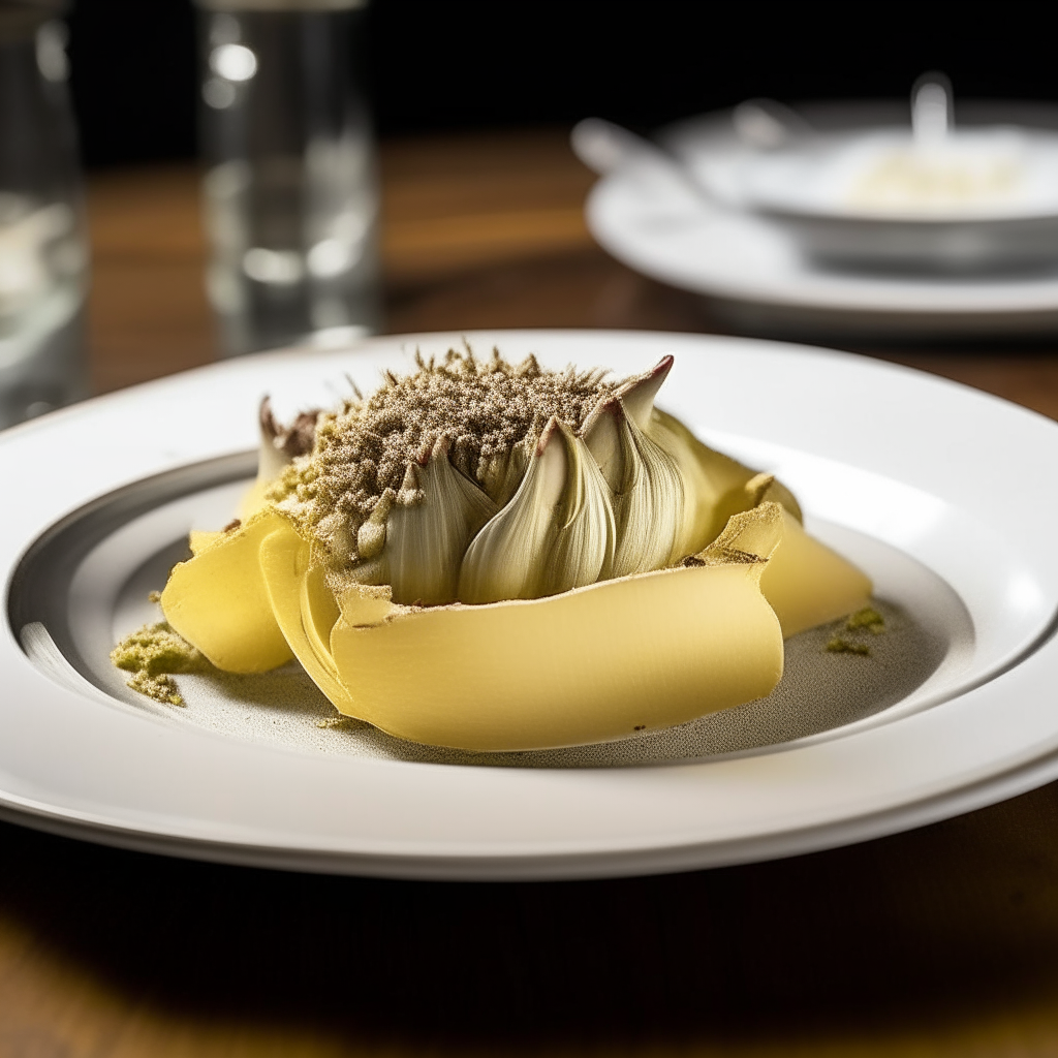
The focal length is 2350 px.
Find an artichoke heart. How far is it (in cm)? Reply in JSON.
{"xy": [510, 561], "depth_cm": 48.6}
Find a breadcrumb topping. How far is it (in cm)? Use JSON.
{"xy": [428, 417], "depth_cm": 50.3}
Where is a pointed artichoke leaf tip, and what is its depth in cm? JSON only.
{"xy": [520, 529], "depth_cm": 48.4}
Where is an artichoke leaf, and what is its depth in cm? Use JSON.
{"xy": [574, 656], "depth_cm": 45.7}
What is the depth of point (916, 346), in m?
0.825
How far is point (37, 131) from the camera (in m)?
0.860
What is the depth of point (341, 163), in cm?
93.5
